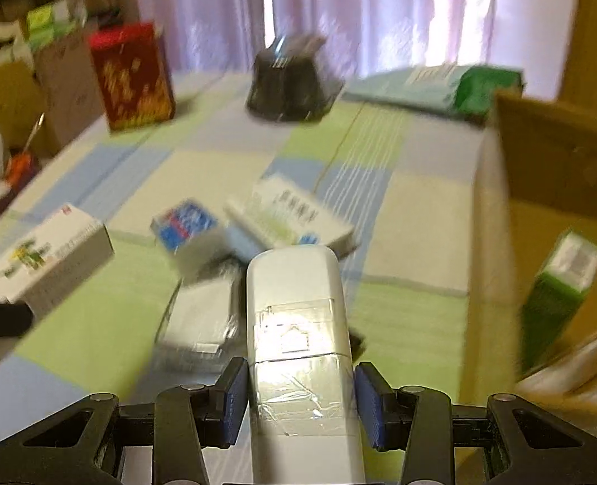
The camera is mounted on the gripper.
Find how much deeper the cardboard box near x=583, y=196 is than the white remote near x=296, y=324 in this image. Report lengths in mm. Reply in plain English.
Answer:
It's 248 millimeters farther away.
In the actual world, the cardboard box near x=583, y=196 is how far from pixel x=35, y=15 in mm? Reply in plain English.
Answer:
That's roughly 1655 millimeters.
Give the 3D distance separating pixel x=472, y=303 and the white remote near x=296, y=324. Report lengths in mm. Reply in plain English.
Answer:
That's roughly 208 millimeters.
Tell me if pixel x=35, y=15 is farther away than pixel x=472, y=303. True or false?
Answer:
True
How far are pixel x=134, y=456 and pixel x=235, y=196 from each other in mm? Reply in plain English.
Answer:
I'd say 263 millimeters.
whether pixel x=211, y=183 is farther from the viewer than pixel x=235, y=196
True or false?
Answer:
True
